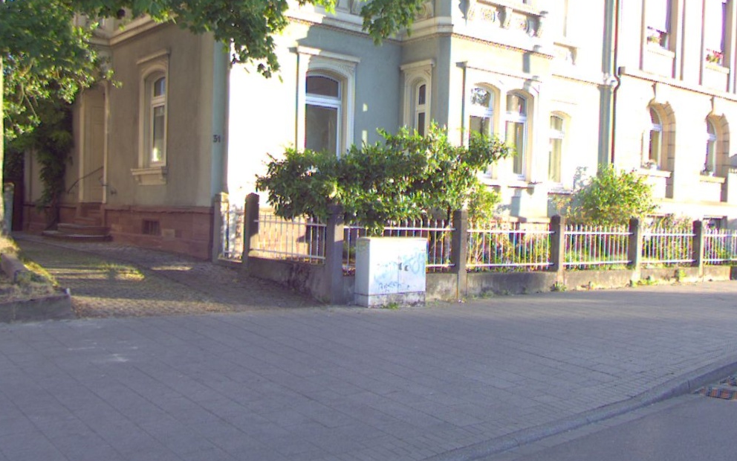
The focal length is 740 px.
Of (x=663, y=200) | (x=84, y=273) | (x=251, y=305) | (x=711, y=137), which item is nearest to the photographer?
(x=251, y=305)

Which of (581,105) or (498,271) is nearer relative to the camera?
(498,271)

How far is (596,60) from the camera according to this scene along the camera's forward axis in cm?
2077

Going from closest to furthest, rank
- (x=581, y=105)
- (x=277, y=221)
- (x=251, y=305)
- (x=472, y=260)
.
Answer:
1. (x=251, y=305)
2. (x=472, y=260)
3. (x=277, y=221)
4. (x=581, y=105)

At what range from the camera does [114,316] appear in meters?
8.28

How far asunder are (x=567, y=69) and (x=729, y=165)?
31.6 ft

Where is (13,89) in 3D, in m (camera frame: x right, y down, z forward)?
(-5.44, -2.07, 10.87)

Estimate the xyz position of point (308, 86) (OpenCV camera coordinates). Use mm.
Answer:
(-1229, -2787, 14756)

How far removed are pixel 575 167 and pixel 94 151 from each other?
12.8 metres

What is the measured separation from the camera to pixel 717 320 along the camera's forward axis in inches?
427

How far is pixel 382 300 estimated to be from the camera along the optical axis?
1062 centimetres

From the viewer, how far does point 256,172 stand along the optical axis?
1385cm

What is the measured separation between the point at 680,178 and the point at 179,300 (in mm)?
18767

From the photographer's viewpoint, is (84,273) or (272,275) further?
(272,275)

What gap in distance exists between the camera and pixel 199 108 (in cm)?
1352

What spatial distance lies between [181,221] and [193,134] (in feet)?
5.41

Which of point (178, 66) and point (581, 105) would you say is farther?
point (581, 105)

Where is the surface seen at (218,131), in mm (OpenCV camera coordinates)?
(-2736, -1714, 13196)

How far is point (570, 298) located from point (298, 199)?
4.73 m

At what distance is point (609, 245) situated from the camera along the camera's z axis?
16936 millimetres

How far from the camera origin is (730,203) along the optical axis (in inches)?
1014

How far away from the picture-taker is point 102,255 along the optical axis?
1346 cm

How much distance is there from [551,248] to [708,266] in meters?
5.38
